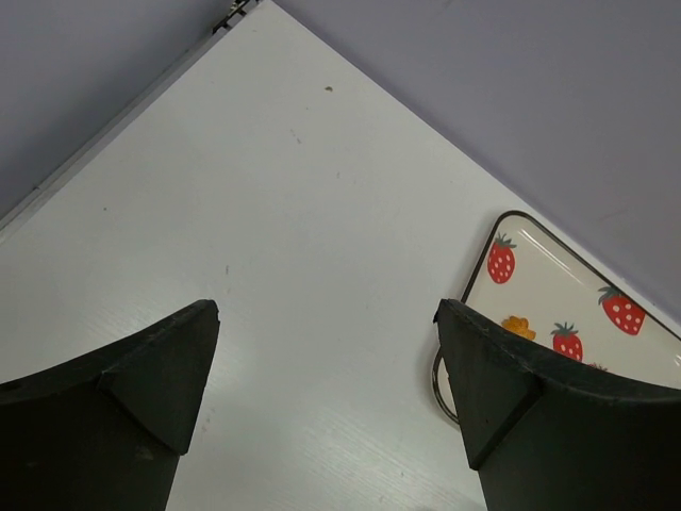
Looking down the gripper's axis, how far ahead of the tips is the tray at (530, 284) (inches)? 8.0 inches
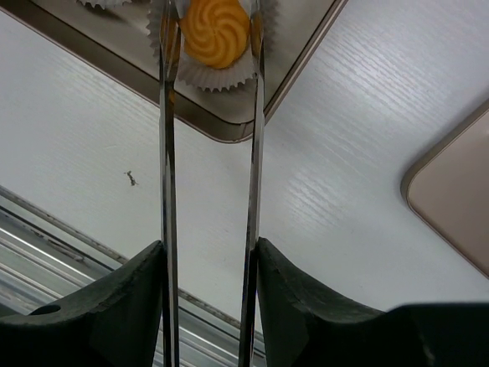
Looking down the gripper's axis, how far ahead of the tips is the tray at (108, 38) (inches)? 5.5 inches
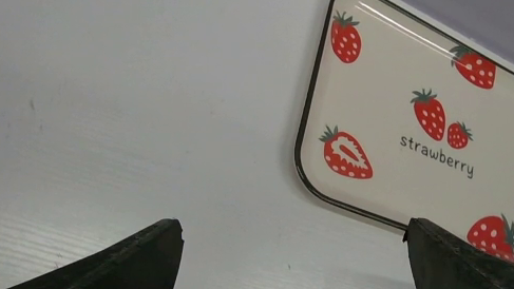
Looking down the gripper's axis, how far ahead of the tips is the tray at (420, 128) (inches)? 10.4 inches
